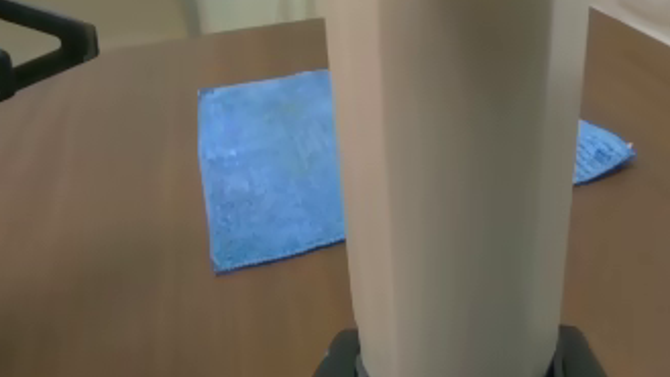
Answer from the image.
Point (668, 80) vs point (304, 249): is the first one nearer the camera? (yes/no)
No.

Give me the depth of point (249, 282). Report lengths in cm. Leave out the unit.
42.3

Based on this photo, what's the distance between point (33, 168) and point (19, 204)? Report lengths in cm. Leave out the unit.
5.7

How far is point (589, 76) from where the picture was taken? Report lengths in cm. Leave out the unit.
62.2

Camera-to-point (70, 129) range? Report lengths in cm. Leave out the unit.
65.6

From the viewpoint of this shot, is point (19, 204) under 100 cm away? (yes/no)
Yes.

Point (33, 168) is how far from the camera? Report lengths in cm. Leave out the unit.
59.4

